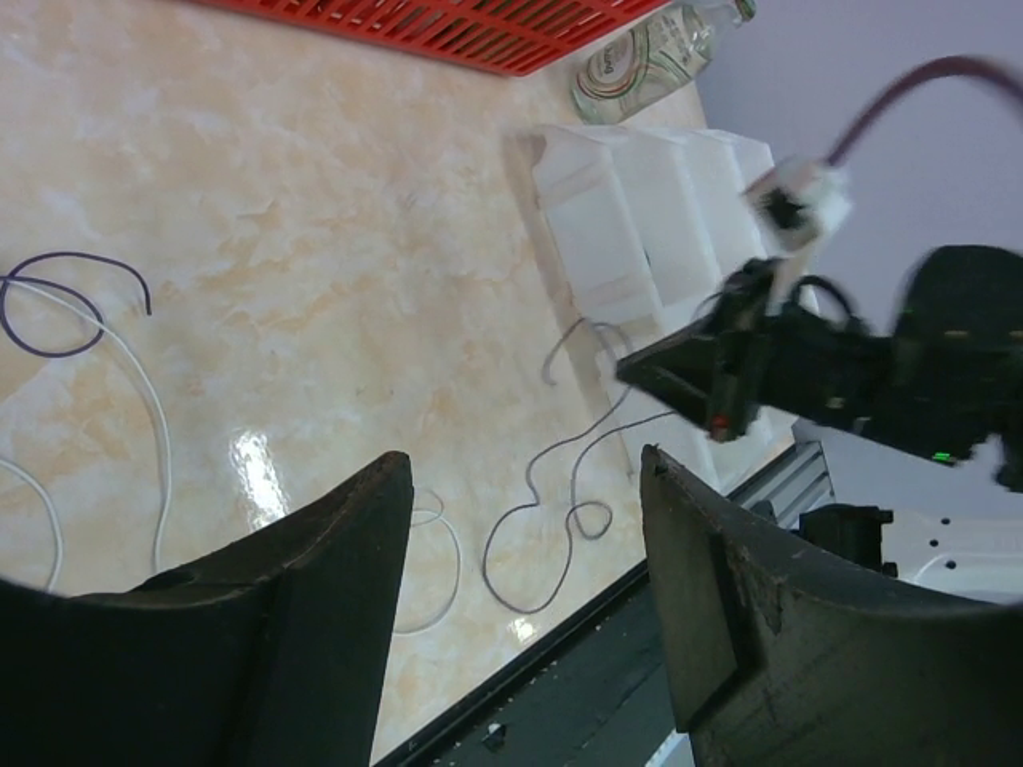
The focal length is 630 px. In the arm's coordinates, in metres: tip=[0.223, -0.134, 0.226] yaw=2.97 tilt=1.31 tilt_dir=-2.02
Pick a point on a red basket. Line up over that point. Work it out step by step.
Red basket: pixel (496, 35)
Spot straight below the gripper: (212, 528)
Gap right in the picture ≈ 0.119 m
Gap up in the picture ≈ 0.345 m
Picture right, in the arm's axes = (cos(yaw), sin(yaw)) = (cos(2.97), sin(2.97)) = (-0.985, 0.171)
Picture up, in the arm's axes = (-sin(yaw), cos(yaw)) = (-0.171, -0.985)
Move = gap right * picture right + gap up * picture up = 0.119 * (-0.985, 0.171) + 0.345 * (-0.171, -0.985) = (-0.176, -0.319) m
New position = tip + move = (0.223, -0.134) + (-0.176, -0.319) = (0.047, -0.453) m
Distance to move = sqrt((-0.176)^2 + (-0.319)^2) = 0.364 m
Lined up before moving (within 0.02 m)? 0.364 >= 0.02, so no
